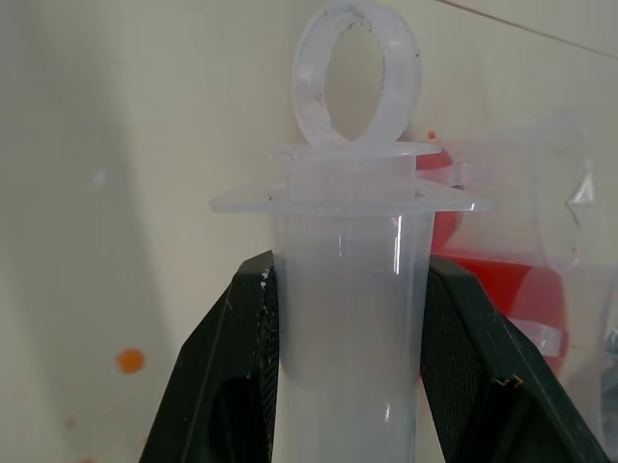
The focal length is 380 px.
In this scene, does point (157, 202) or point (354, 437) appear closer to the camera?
point (354, 437)

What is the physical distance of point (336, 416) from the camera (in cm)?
8.8

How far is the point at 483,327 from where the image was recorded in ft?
0.21

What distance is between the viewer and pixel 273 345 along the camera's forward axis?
8.0cm

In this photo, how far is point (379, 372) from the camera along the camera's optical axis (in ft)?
0.28

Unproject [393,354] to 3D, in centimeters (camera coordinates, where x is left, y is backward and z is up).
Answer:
(-1.8, -8.4, -2.7)

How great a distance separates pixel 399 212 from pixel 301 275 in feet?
0.08

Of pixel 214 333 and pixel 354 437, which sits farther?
pixel 354 437

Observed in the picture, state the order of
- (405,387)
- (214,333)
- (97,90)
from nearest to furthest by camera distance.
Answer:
(214,333), (405,387), (97,90)

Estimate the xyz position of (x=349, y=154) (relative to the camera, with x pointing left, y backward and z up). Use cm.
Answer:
(-0.8, -7.5, 1.5)

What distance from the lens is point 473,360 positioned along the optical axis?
0.06m

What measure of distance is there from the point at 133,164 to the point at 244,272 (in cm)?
8.4

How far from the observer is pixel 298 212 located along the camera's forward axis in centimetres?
7.8

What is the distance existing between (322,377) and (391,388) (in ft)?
0.05

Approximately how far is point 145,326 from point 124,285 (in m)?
0.02

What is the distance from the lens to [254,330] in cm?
6.6

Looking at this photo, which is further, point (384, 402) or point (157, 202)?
point (157, 202)

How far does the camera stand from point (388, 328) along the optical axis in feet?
0.27

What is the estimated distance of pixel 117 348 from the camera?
0.14m

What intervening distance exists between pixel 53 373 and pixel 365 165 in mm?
122

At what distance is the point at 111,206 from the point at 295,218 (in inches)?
3.49

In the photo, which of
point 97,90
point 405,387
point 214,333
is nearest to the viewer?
point 214,333

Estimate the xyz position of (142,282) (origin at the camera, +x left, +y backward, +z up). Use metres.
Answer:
(0.062, -0.140, -0.018)
